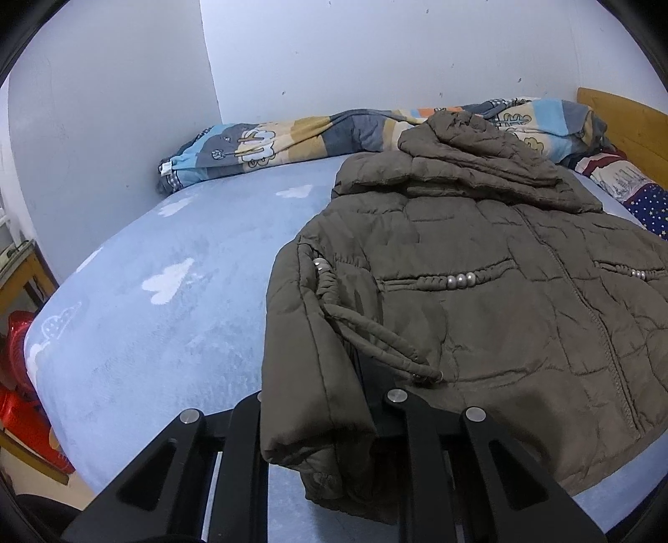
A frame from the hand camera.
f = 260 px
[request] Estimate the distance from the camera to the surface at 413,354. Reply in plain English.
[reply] Its depth is about 11.8 cm.
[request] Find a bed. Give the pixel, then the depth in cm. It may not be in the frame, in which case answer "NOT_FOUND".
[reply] 167,293, 27.9 cm
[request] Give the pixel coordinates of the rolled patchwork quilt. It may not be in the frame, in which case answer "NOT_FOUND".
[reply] 270,145
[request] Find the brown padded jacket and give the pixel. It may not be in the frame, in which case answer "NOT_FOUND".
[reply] 479,293
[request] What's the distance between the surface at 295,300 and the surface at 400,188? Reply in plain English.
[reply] Close to 27.7 cm.
